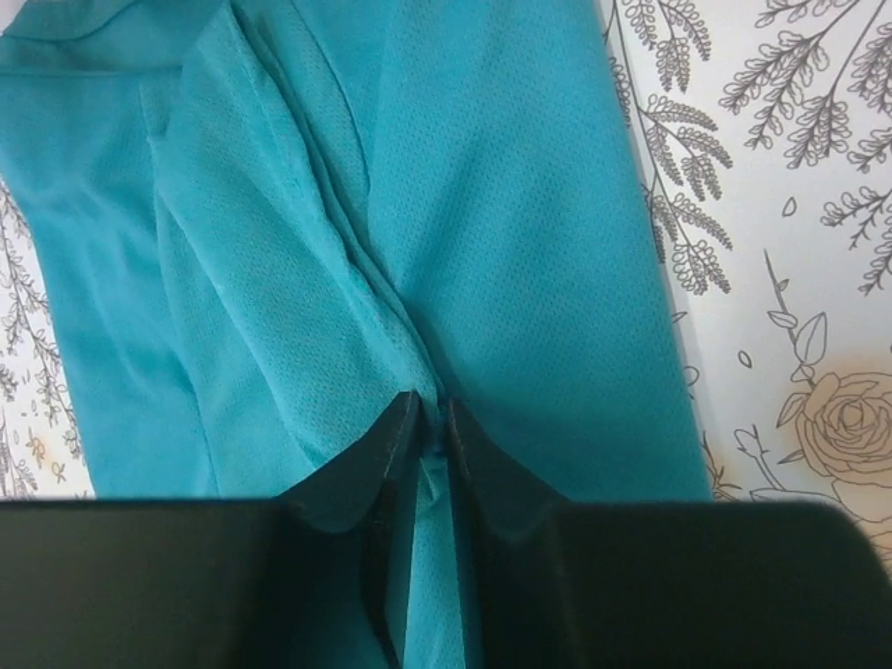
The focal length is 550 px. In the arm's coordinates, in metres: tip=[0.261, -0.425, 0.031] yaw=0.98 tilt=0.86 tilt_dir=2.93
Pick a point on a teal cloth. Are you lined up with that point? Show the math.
Teal cloth: at (377, 201)
Where the gripper would land if lowered straight down: (430, 405)
Gap right in the picture ≈ -0.016 m
Gap up in the picture ≈ 0.056 m
Picture right, in the arm's axes = (cos(yaw), sin(yaw)) = (cos(0.98), sin(0.98)) = (0.557, 0.830)
Picture up, in the arm's axes = (-sin(yaw), cos(yaw)) = (-0.830, 0.557)
Move = gap right × picture right + gap up × picture up = -0.016 × (0.557, 0.830) + 0.056 × (-0.830, 0.557) = (-0.055, 0.018) m
New position = tip + move = (0.261, -0.425) + (-0.055, 0.018) = (0.206, -0.407) m
Distance to move = √((-0.055)² + 0.018²) = 0.058 m
Lined up (within 0.02 m)? 0.058 ≥ 0.02, so no
